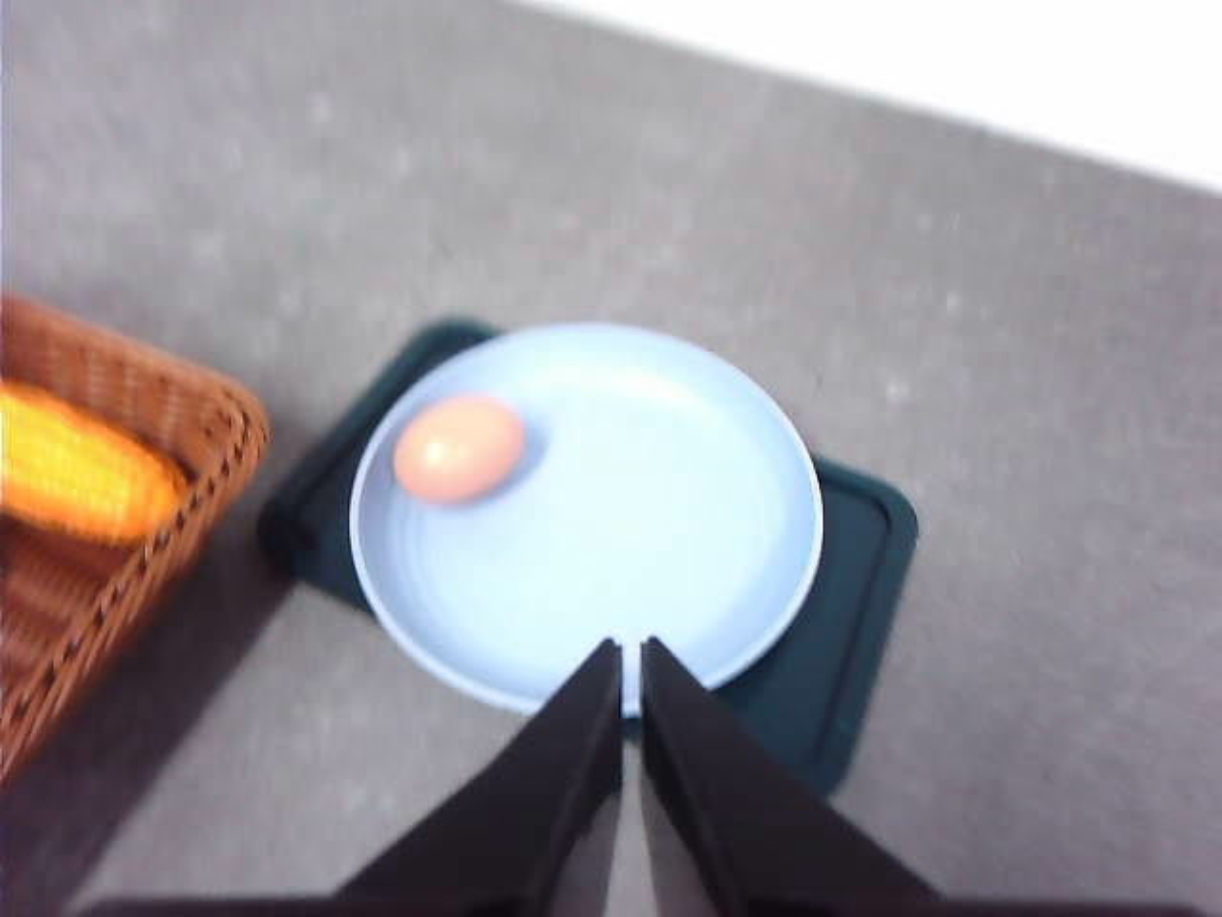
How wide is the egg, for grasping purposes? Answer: 5.4 cm
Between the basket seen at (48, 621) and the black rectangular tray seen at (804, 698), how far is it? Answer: 30.4 cm
